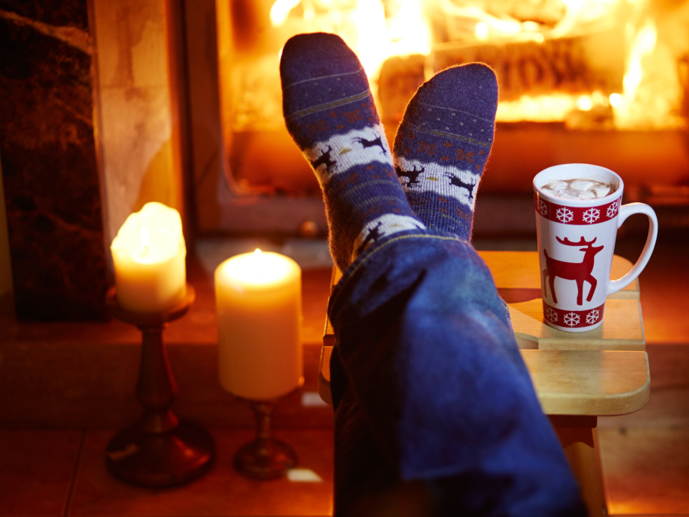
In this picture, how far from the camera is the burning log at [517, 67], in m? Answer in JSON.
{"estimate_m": 1.46}
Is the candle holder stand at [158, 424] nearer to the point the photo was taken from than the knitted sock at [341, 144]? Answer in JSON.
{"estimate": false}
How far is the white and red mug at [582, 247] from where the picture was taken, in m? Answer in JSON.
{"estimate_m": 0.95}
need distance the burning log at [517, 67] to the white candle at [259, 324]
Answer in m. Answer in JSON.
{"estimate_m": 0.47}
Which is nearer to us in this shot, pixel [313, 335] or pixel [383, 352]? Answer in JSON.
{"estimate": "pixel [383, 352]"}
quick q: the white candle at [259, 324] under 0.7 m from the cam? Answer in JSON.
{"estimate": false}
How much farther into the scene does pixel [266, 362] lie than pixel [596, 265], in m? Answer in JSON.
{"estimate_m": 0.29}
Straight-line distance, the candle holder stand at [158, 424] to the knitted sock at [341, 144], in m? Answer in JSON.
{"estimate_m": 0.42}
